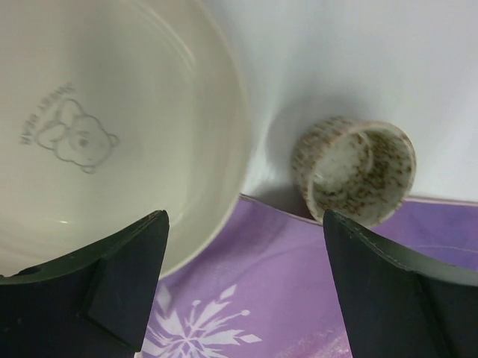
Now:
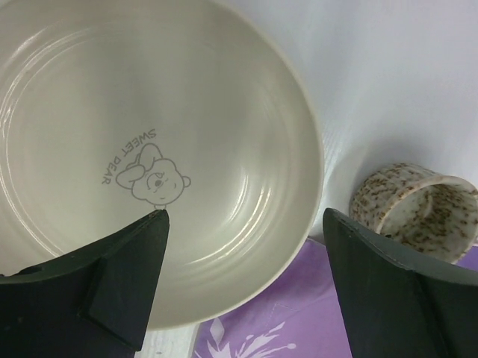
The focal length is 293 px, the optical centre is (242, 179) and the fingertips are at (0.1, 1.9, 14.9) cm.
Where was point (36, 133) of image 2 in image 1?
out of view
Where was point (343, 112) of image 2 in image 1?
[273, 65]
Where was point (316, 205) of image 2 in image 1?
[250, 160]
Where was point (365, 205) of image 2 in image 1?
[301, 158]
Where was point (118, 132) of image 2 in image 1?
[31, 87]
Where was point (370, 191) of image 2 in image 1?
[305, 144]
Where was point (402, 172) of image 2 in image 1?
[335, 123]
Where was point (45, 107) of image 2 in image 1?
out of view
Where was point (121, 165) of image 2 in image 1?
[39, 123]
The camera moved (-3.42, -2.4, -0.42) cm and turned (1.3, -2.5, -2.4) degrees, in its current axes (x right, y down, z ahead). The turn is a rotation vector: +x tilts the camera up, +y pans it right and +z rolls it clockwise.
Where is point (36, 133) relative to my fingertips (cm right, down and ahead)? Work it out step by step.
Match in image 1: out of view, so can't triangulate
Estimated depth ~ 16.2 cm
Right of the camera ~ -11.6 cm
Down from the camera ~ -2.6 cm
Offset = (right, down, depth) - fingertips = (-11.6, -2.6, 16.2) - (0.1, 1.9, 14.9) = (-11.7, -4.5, 1.3) cm
Between the fingers? no
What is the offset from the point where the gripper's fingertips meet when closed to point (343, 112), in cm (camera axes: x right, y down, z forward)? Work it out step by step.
Match in image 1: (273, 65)
Lens distortion: small
Without the rotation = (273, 65) rotated by (-1.3, 2.5, 2.4) degrees = (290, 74)
Shift in x = 290 - 343 = -53 px
Pixels from centre = 290 - 242 = 48 px
Depth = (focal length * move right - pixels from centre * move ahead) / shift = (293 * (-3.42) - 48 * (-0.42)) / (-53) = (-1002.06 - (-20.16)) / (-53) = -981.9 / (-53) = 18.5 cm
Right of the camera = (x - centre x) * depth / focal length = (343 - 242) * 18.5 / 293 = 6.4 cm
Down from the camera = (y - centre y) * depth / focal length = (112 - 179) * 18.5 / 293 = -4.2 cm
Offset = (right, down, depth) - fingertips = (6.4, -4.2, 18.5) - (0.1, 1.9, 14.9) = (6.3, -6.1, 3.6) cm
Between the fingers? no
